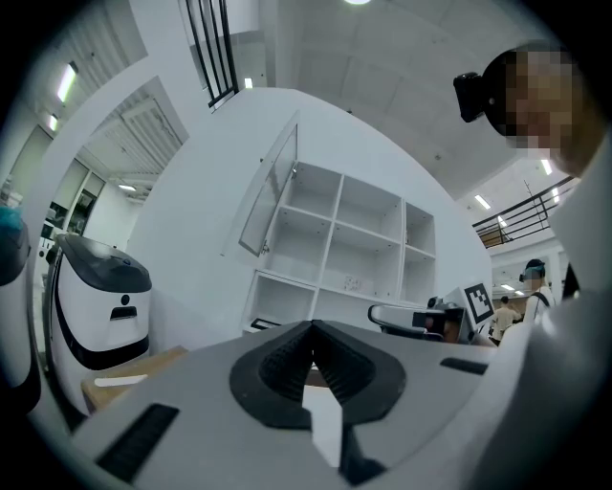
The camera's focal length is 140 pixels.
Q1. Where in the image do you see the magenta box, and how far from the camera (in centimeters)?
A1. I can't find the magenta box in this picture.

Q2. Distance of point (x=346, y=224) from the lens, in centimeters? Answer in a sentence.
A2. It's about 69.1 cm away.

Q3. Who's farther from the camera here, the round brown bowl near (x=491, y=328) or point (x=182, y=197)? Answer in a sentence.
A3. I can't spot any round brown bowl.

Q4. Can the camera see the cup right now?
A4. No

